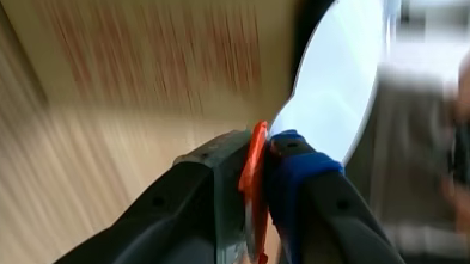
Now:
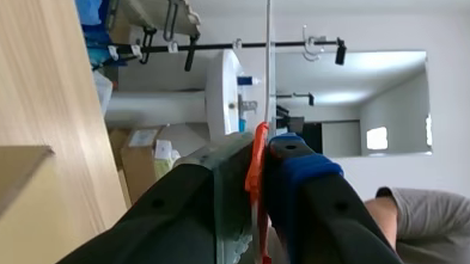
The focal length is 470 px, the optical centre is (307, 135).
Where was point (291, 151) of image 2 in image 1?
on the gripper
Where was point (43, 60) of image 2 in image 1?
out of view
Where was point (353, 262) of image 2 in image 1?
on the gripper
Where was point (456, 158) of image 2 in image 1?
out of view
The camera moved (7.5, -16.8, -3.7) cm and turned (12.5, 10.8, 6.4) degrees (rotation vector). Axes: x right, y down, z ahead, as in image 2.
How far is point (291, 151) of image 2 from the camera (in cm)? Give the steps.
Same point in image 1: it moves with the camera, so can't triangulate
Depth ≈ 11.2 cm
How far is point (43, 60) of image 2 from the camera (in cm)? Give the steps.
Same point in image 1: out of view, so can't triangulate
Depth ≈ 41.6 cm
